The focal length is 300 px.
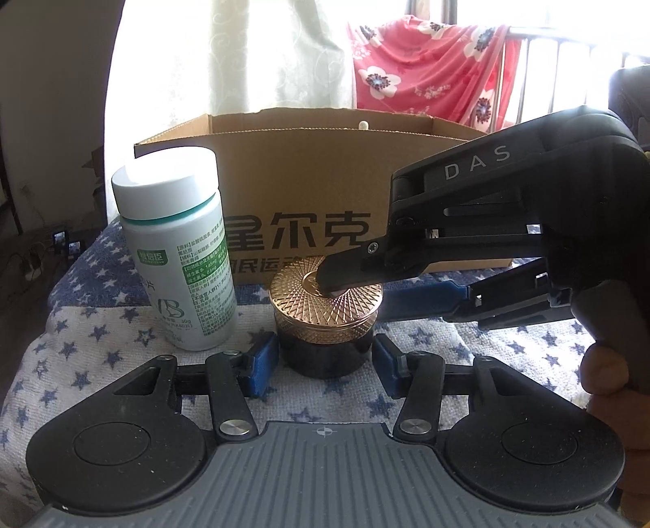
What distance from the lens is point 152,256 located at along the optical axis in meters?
0.12

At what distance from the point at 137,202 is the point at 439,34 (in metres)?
1.64

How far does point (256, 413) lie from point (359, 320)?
2.61 inches

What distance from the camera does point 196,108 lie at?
564mm

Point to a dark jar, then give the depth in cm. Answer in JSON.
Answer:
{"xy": [325, 353], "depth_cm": 13.4}

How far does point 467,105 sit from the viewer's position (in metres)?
1.04

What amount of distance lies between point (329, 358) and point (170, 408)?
0.08 metres

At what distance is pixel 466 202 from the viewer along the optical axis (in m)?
0.08

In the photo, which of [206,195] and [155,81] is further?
[155,81]

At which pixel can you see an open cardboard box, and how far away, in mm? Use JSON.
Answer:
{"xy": [325, 183], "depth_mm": 179}

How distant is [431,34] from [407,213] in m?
1.65

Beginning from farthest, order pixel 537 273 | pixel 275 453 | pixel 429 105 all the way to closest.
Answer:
pixel 429 105
pixel 537 273
pixel 275 453

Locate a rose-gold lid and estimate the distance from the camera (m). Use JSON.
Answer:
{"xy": [293, 297], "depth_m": 0.134}

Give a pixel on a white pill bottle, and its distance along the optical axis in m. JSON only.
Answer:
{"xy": [179, 252], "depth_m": 0.118}

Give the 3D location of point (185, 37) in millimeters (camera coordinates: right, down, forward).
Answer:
(-281, -458, 429)

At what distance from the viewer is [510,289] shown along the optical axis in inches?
4.91

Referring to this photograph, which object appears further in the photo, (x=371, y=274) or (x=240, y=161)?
(x=240, y=161)

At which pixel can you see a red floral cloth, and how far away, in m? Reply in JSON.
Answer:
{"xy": [427, 73], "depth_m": 1.143}

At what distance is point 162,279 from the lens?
0.406ft

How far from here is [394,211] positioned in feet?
0.29

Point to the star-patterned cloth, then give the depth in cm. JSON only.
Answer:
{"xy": [102, 345], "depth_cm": 14.8}

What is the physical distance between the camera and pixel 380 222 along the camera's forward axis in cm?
20.0

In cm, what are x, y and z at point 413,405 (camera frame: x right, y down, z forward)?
(2.2, 3.6, 7.1)
